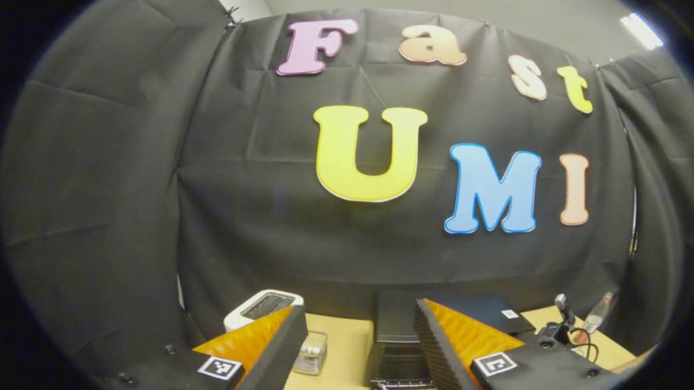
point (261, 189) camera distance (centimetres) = 73.3
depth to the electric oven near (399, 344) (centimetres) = 35.1
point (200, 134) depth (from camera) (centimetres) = 75.9
